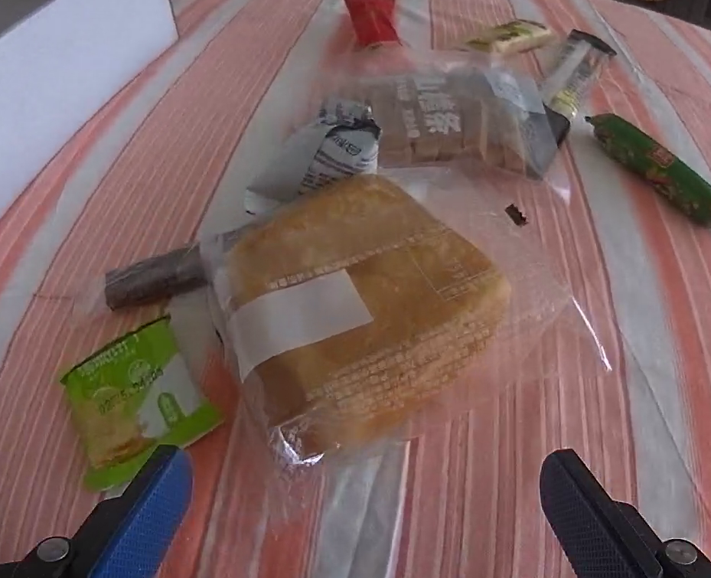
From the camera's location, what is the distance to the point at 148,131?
0.928 ft

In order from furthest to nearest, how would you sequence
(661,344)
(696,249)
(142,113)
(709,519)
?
(142,113)
(696,249)
(661,344)
(709,519)

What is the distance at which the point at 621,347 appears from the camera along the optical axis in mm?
170

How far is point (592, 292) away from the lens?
0.19 m

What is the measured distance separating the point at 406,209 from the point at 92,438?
13.9 cm

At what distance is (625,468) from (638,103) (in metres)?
0.28

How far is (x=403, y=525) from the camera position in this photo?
136 mm

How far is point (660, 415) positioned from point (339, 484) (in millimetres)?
125

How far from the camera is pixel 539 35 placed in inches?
12.81

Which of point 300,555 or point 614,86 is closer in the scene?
point 300,555

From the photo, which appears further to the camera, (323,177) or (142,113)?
(142,113)

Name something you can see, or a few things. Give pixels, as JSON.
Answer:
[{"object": "clear-bagged bread loaf", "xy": [367, 320]}]

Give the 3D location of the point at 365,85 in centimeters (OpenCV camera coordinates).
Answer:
(0.5, -11.0, 23.9)

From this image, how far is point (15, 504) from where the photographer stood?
13.9cm

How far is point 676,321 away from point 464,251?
11.7 centimetres

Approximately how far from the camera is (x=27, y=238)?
0.757 feet

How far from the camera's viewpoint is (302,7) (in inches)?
15.97

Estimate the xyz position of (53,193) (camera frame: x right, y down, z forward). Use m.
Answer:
(-0.192, -0.064, 0.253)
